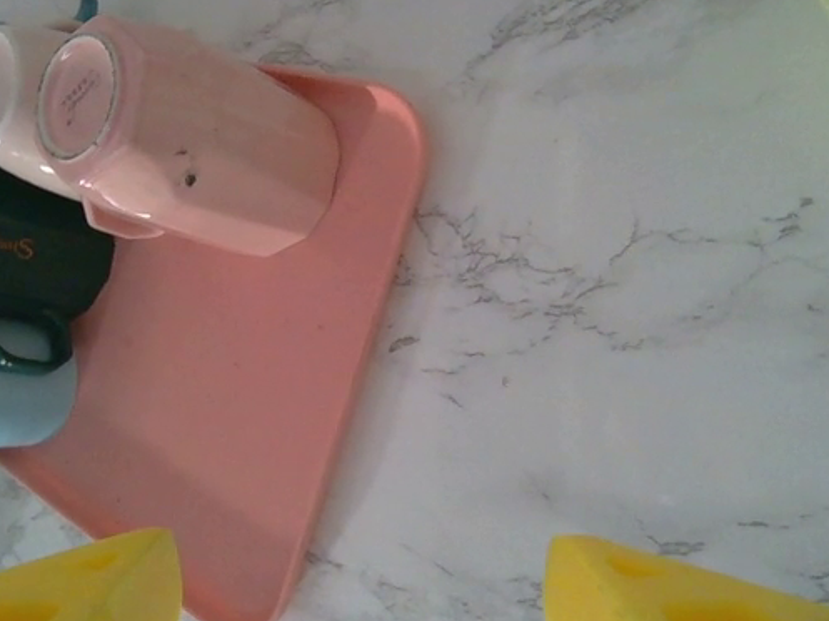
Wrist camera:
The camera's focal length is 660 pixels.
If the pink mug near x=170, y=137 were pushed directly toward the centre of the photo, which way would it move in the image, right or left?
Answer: Right
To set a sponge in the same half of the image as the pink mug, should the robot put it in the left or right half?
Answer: Left
